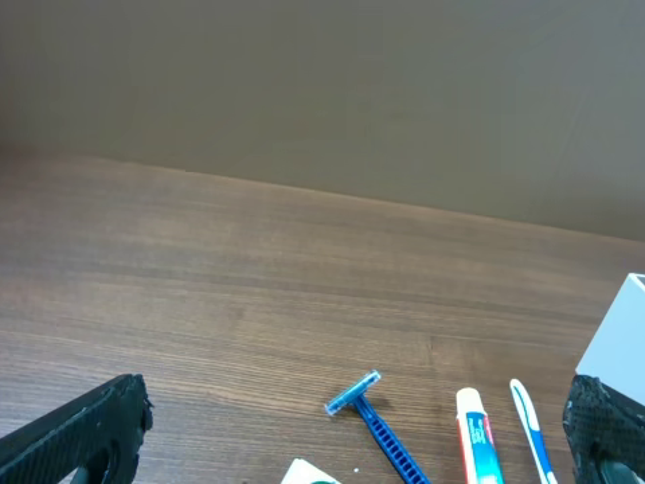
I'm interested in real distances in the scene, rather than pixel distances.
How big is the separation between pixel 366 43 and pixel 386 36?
0.025 metres

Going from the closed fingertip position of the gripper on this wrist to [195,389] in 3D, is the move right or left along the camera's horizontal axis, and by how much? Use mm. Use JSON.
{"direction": "left", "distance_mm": 93}

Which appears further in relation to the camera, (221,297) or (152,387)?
(221,297)

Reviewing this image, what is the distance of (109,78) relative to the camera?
586 millimetres

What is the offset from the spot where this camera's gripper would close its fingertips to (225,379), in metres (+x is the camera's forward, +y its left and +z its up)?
(0.220, 0.075, -0.064)

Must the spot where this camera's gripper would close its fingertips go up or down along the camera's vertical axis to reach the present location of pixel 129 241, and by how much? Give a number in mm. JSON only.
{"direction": "up", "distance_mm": 34}

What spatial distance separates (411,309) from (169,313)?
214 millimetres

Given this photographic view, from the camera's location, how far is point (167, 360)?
32.5 centimetres

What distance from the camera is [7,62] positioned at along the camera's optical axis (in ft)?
1.937

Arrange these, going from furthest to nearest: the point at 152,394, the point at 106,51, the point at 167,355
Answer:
1. the point at 106,51
2. the point at 167,355
3. the point at 152,394

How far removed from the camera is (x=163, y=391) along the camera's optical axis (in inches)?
11.85

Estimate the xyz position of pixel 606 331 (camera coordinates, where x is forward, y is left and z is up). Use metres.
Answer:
(0.321, -0.222, -0.070)

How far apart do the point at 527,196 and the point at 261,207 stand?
0.372 meters

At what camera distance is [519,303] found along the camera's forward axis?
439 millimetres

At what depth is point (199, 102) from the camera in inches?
23.15

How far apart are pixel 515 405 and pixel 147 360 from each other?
0.901ft

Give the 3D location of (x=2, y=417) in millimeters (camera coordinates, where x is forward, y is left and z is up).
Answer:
(274, 190, -105)

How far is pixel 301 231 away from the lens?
0.516m

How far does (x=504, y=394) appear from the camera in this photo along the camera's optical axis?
0.327 metres

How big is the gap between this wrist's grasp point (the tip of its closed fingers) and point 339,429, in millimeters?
212

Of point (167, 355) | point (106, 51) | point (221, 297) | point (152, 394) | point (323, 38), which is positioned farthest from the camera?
point (106, 51)

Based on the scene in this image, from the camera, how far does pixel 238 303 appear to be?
392 millimetres

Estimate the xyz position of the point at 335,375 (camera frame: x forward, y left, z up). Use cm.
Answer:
(32.8, -1.0, -10.1)

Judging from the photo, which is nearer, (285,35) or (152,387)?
(152,387)

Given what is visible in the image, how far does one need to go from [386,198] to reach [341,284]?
0.231 metres

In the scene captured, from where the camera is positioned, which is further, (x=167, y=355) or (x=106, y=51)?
(x=106, y=51)

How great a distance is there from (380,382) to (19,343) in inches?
10.28
